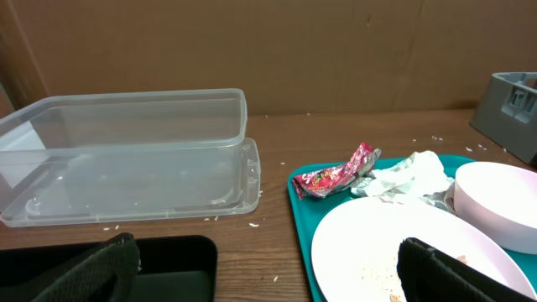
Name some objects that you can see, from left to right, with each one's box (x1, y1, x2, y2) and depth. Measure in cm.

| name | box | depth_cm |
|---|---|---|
| clear plastic container | [0, 89, 260, 226] | 28.9 |
| black plastic bin | [0, 236, 217, 302] | 27.0 |
| teal tray | [287, 155, 537, 301] | 34.0 |
| pink foil wrapper | [292, 142, 381, 200] | 36.4 |
| white plate | [311, 198, 537, 302] | 29.9 |
| crumpled white tissue | [351, 151, 455, 214] | 35.3 |
| white bowl | [454, 162, 537, 254] | 34.7 |
| gray plastic crate | [470, 72, 537, 165] | 48.1 |

